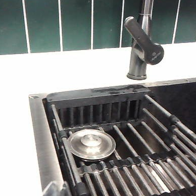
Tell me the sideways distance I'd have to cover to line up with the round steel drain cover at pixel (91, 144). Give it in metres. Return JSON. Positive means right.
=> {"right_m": 0.025}
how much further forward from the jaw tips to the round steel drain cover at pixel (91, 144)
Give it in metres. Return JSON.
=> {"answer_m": 0.245}
